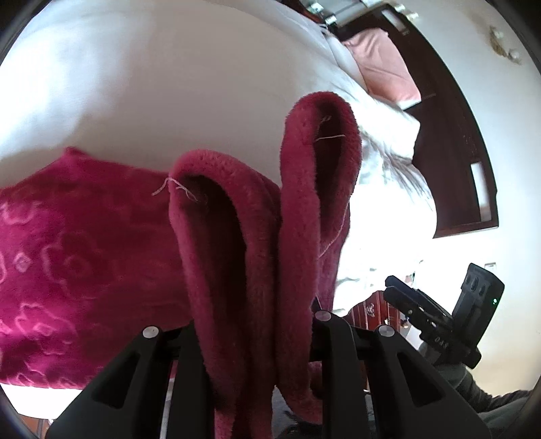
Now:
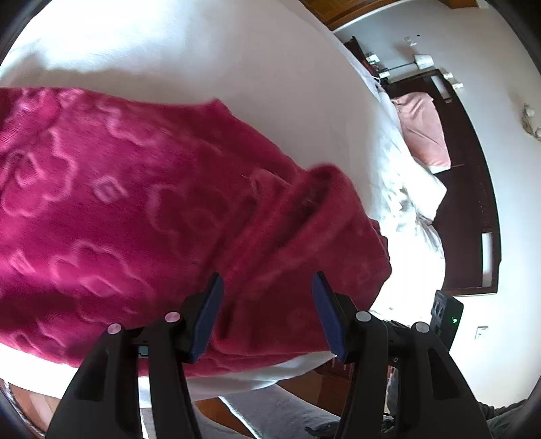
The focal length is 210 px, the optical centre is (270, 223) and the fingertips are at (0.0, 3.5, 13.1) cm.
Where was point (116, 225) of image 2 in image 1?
[34, 285]
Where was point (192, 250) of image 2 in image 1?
[78, 290]
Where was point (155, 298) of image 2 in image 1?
[76, 329]
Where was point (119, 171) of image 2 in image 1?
[22, 246]
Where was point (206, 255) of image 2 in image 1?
[89, 291]
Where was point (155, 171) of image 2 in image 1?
[39, 237]
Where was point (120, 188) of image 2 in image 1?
[27, 259]
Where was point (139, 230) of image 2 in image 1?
[46, 284]
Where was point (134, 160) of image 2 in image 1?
[26, 235]
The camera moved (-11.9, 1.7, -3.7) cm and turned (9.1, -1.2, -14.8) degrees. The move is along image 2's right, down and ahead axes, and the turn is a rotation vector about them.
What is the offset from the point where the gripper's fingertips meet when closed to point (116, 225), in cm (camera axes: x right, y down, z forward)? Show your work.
In image 1: (34, 285)
Lens distortion: too large to triangulate
Depth by eye ~ 11.3 cm
Right of the camera ~ -10.3 cm
Down from the camera ~ 0.1 cm
From the fingertips = (right, down, depth) - fingertips = (-10.3, 0.1, 11.3) - (0.0, 3.5, 13.1) = (-10.3, -3.4, -1.8) cm
If I closed now, would that point be between the fingertips? no
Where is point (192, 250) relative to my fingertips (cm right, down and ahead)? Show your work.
In image 1: (78, 290)
Lens distortion: too large to triangulate
Depth by eye ~ 13.8 cm
Right of the camera ~ -5.4 cm
Down from the camera ~ 1.9 cm
From the fingertips = (right, down, depth) - fingertips = (-5.4, 1.9, 13.8) - (0.0, 3.5, 13.1) = (-5.4, -1.6, 0.7) cm
If I closed now, would that point be between the fingertips? no
